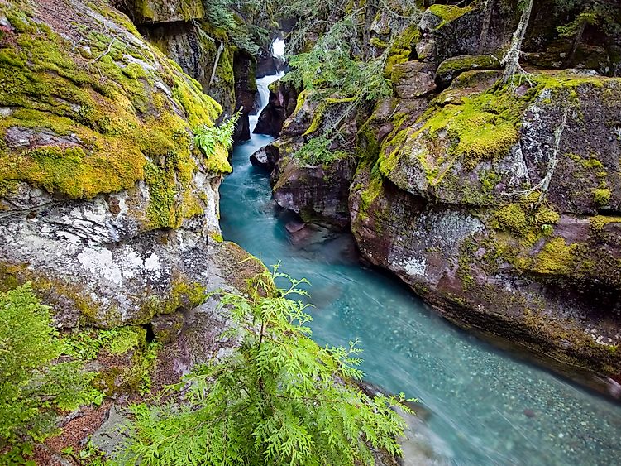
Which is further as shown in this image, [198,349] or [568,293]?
[568,293]

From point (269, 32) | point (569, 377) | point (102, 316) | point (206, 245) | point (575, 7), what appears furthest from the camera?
point (269, 32)

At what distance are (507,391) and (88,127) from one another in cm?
768

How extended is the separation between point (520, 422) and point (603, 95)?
5.93 meters

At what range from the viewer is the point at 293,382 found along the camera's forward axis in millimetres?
2258

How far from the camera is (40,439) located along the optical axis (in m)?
2.38

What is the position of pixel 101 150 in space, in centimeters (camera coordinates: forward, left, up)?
(407, 242, 96)

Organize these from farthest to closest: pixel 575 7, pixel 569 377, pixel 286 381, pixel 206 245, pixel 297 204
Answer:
pixel 297 204, pixel 575 7, pixel 569 377, pixel 206 245, pixel 286 381

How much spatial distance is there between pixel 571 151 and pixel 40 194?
8311 mm

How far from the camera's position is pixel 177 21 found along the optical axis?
10.5 meters

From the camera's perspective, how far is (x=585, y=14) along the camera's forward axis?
750 cm

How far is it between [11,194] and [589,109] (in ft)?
29.0

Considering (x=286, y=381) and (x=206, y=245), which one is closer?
(x=286, y=381)

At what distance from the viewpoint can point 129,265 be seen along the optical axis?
4.48 m

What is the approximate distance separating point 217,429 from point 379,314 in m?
6.45

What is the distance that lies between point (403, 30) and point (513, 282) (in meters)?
8.78

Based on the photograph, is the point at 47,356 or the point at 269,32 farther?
the point at 269,32

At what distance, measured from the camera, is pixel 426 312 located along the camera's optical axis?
8140 millimetres

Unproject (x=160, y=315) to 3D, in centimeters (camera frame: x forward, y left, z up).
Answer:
(478, 205, -112)

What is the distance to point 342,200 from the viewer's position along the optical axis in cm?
1135

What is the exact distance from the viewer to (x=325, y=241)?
11.1 metres

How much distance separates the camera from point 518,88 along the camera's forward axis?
24.1 feet

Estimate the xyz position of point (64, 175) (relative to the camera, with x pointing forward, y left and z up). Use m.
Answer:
(3.75, 2.63, 0.62)
